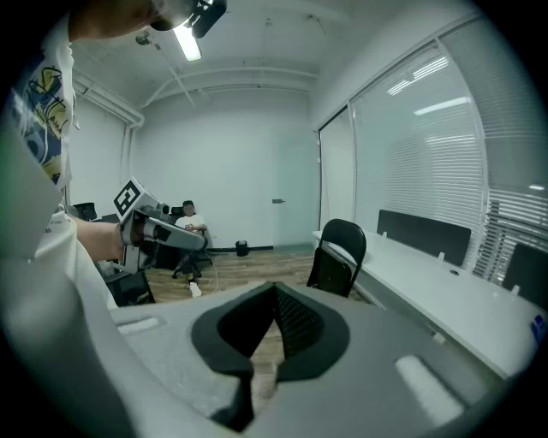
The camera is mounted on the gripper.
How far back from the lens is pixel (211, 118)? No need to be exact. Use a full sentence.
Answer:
Pixel (211, 118) is at a depth of 197 cm.
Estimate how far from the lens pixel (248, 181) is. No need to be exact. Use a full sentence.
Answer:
Pixel (248, 181) sits 226 cm from the camera.
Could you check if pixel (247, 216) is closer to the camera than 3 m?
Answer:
yes
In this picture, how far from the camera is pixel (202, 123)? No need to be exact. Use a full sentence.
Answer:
From where the picture was taken, pixel (202, 123) is about 196 cm away.
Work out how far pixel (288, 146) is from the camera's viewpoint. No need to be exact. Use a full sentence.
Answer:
Relative to the camera, pixel (288, 146) sits at a depth of 213 cm.
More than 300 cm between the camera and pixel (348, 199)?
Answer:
no
